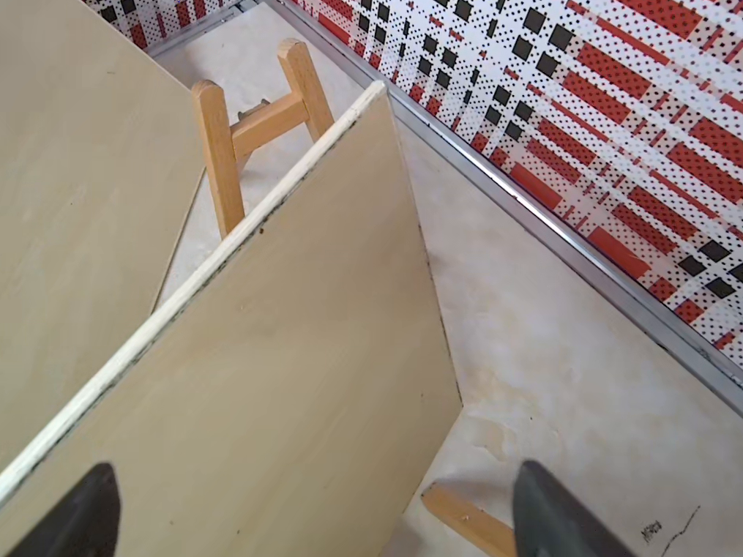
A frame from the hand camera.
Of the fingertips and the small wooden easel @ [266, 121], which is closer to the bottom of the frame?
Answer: The fingertips
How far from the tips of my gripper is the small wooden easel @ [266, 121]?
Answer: About 292 mm
